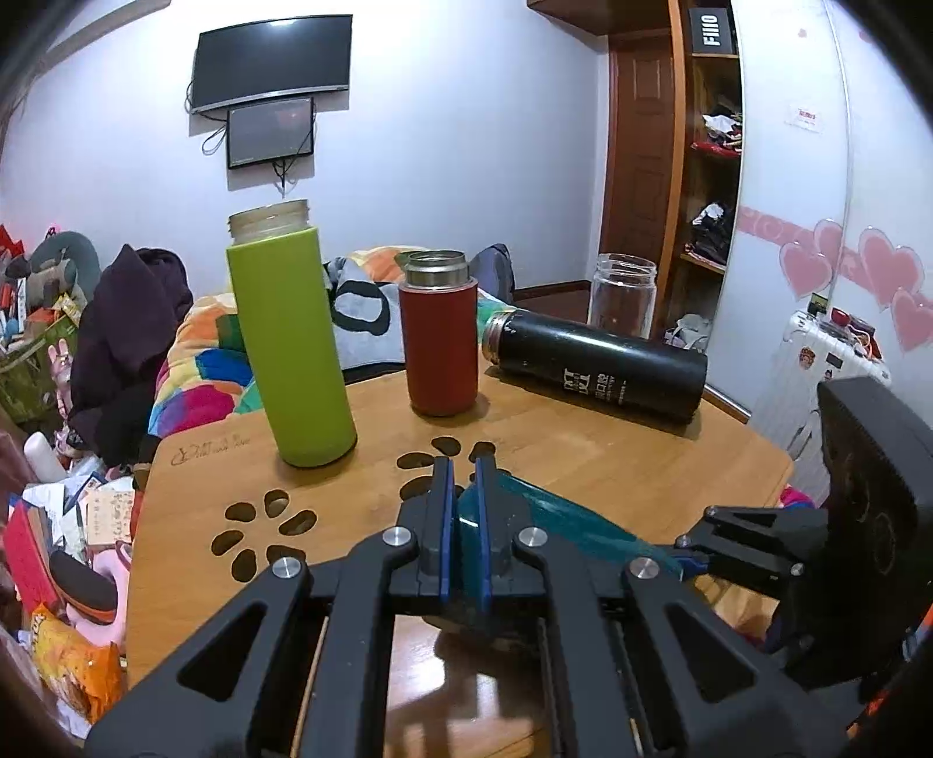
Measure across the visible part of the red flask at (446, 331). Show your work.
Real span ≈ 5.9 cm
Opposite edges: (402, 336), (478, 329)
Apparent span = √((478 - 402)² + (336 - 329)²) = 76 px
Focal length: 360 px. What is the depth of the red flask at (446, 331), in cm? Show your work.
Depth = focal length · real span / apparent span = 360 · 5.9 / 76 = 27.9 cm
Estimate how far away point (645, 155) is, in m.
1.81
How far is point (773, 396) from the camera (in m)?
0.87
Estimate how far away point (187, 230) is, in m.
1.18
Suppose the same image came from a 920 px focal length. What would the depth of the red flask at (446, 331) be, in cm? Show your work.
Depth = focal length · real span / apparent span = 920 · 5.9 / 76 = 71.4 cm
